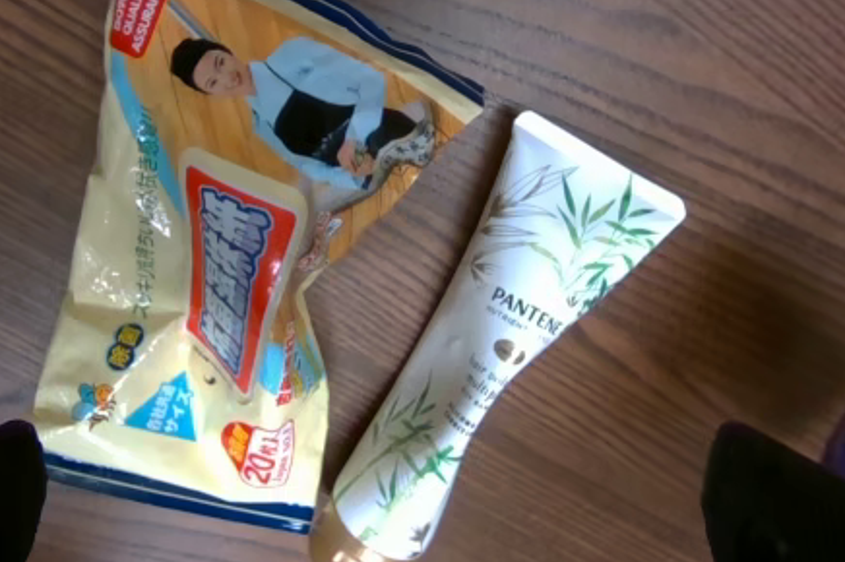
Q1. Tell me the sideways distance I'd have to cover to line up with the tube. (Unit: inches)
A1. Maybe 3.3 in right.

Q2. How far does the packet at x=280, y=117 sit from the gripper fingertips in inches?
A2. It measures 5.1 in.

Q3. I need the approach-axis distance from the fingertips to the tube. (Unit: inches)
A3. 5.9 in more.

